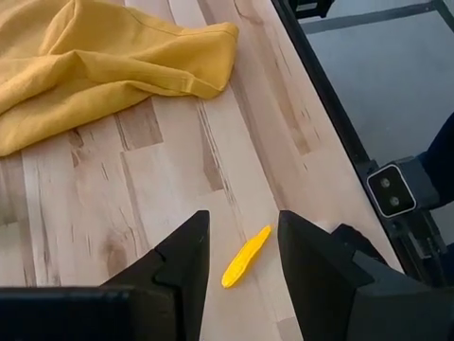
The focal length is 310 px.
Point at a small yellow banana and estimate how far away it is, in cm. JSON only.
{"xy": [236, 268], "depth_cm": 26.1}
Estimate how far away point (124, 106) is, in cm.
31.2
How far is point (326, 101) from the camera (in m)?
0.351
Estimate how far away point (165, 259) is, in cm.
6.9
